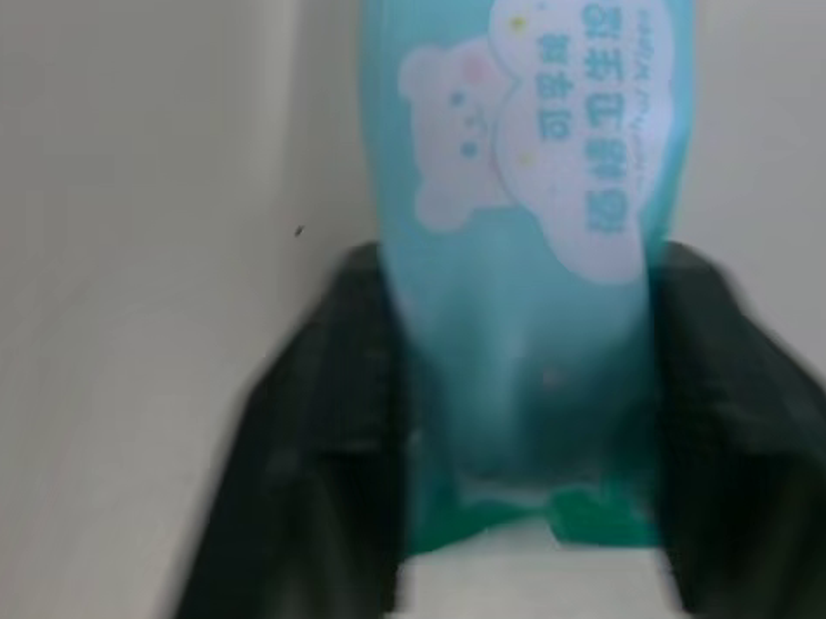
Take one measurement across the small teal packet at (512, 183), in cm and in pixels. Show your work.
Physical span: about 3.6 cm
Edge pixels: (373, 181), (677, 186)
Span in the image = sqrt((677 - 373)^2 + (186 - 181)^2) = 304 px
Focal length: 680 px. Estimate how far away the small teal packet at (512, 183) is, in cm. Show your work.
Distance = focal length * physical span / span in the image = 680 * 3.6 / 304 = 8.1 cm
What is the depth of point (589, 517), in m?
0.08
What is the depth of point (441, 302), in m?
0.07
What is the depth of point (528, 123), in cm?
7.6
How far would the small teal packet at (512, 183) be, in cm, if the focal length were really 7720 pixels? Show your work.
Distance = focal length * physical span / span in the image = 7720 * 3.6 / 304 = 91.4 cm
